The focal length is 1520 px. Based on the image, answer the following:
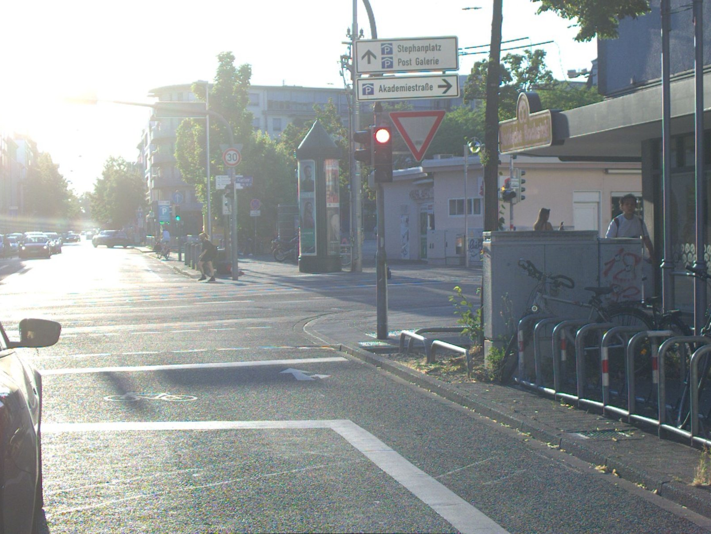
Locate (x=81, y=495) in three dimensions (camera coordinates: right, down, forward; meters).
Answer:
(-1.64, 1.36, 9.10)

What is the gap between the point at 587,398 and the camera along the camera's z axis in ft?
45.4

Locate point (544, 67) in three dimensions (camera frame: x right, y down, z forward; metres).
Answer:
(9.38, -9.85, 75.90)

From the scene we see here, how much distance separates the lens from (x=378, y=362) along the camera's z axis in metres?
19.1

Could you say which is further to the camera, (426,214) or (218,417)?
(426,214)

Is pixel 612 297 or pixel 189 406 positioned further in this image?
pixel 612 297

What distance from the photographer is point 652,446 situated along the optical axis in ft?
35.5

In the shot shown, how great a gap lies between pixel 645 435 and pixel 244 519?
4.02 m

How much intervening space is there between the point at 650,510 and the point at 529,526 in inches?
37.6

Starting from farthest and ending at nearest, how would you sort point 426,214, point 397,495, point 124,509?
point 426,214
point 397,495
point 124,509

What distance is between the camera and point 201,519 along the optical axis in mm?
8420

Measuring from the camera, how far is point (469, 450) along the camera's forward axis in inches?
440

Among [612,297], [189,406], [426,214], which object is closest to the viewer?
[189,406]

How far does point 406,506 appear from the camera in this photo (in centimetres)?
880

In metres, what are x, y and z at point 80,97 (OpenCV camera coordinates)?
(-8.54, -5.23, 47.23)

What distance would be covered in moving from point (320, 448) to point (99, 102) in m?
37.8

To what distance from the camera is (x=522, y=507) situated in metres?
8.82

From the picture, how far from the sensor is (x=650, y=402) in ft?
41.3

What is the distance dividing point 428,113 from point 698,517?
1391 centimetres

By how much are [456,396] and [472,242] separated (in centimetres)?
3929

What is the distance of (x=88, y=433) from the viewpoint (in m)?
12.0

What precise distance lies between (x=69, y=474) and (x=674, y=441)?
4251mm

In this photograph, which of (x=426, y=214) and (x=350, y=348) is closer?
(x=350, y=348)
